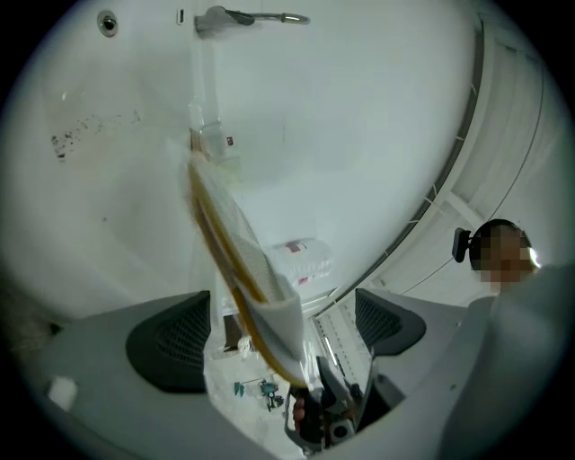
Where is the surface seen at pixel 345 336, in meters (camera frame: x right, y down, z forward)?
(1.788, 3.334, 3.344)

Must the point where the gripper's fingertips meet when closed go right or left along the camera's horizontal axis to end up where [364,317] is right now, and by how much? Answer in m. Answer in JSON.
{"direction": "right", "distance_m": 0.040}

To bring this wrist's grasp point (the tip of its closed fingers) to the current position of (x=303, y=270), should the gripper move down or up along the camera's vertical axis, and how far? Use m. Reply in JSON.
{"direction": "down", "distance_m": 0.185}

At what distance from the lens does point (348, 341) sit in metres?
3.203

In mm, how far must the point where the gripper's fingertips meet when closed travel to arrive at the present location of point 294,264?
644

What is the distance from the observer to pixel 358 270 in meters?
2.063

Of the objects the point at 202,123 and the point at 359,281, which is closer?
the point at 202,123

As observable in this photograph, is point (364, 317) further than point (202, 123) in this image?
No

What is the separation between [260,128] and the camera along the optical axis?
37.7 centimetres

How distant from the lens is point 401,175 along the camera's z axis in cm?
73.0

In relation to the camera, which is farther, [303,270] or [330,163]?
[303,270]

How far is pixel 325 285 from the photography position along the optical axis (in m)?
1.957

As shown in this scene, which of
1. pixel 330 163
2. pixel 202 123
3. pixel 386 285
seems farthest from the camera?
pixel 386 285

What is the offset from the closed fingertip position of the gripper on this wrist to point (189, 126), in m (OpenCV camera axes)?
(-0.229, -0.284, 0.111)

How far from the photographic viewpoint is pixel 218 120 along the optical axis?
1.035ft

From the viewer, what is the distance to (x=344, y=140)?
0.481 metres

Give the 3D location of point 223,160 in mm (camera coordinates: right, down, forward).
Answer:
(-174, -186, 325)

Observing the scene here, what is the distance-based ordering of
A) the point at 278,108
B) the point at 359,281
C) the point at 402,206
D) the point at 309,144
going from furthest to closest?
1. the point at 359,281
2. the point at 402,206
3. the point at 309,144
4. the point at 278,108

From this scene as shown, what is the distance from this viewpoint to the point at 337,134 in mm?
455

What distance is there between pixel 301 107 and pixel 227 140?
0.884ft

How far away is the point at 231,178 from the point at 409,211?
1.660 meters

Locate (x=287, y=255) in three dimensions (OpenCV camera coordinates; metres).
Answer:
(-0.002, 0.154, 0.761)

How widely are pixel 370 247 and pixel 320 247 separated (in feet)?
3.332

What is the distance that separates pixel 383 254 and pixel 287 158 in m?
2.197

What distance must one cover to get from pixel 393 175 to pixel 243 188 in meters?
0.901

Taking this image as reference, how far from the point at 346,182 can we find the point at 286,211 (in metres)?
0.349

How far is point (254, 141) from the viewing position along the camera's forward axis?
0.404m
